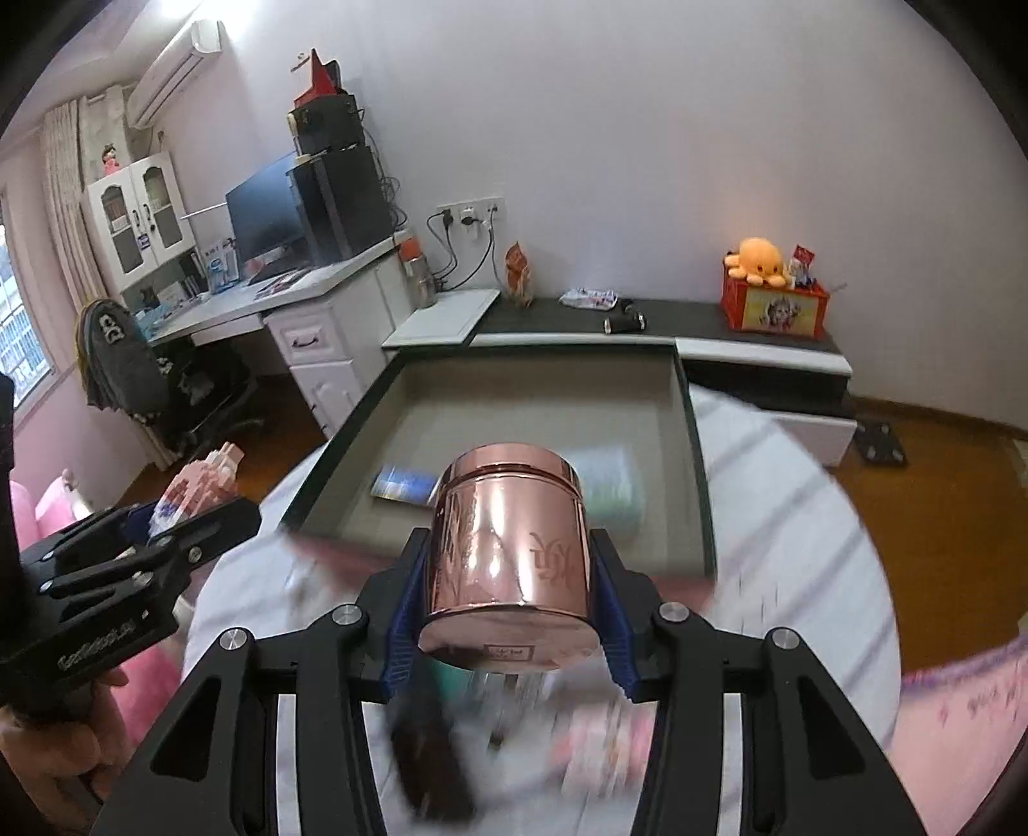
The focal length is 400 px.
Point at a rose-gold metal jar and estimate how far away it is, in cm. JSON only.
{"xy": [508, 558], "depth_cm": 9.0}
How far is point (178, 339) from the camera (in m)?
1.317
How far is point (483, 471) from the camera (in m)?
0.110
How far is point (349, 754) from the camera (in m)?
0.044
